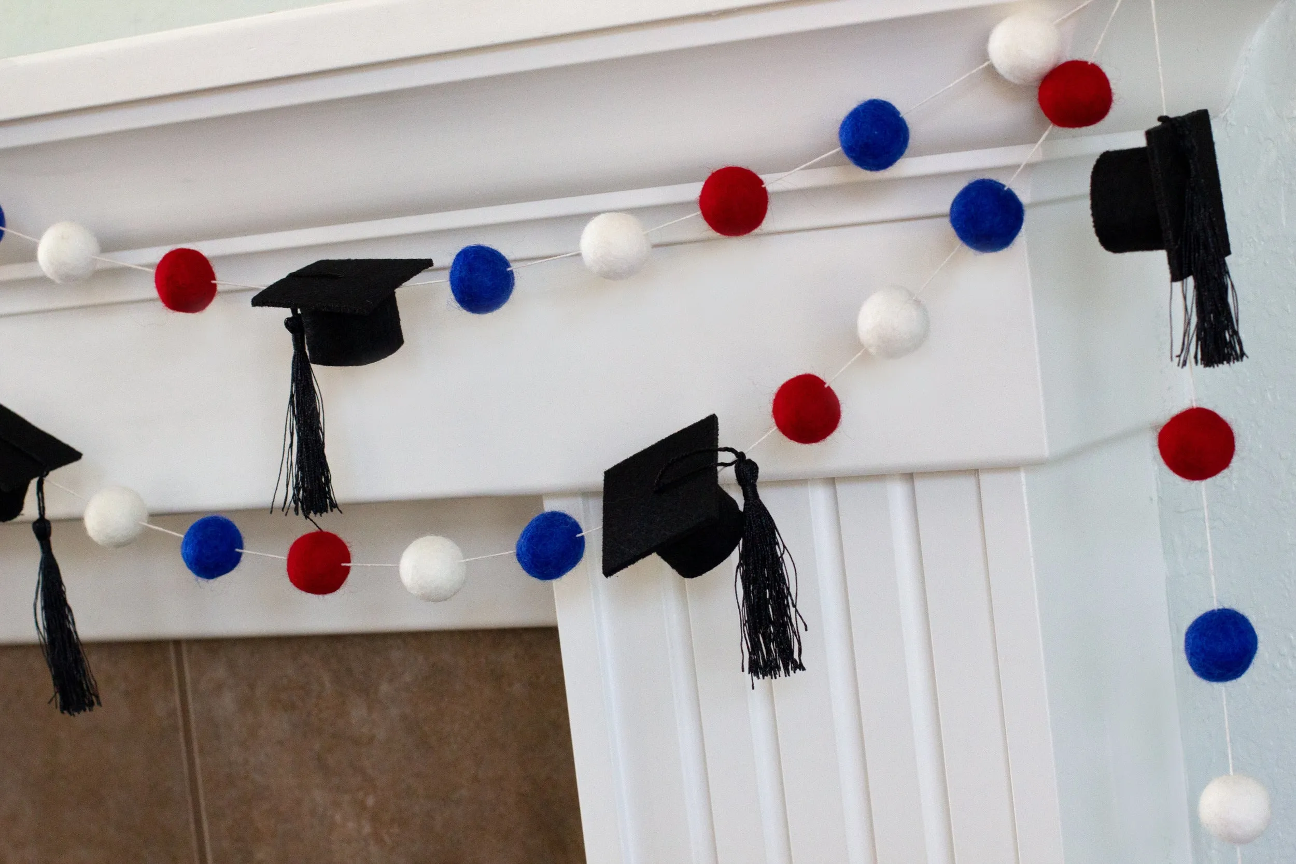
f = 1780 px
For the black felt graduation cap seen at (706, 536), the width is 6.9 cm.
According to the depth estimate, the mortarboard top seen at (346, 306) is 67.9 cm from the camera.
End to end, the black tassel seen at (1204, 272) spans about 8.7 cm.
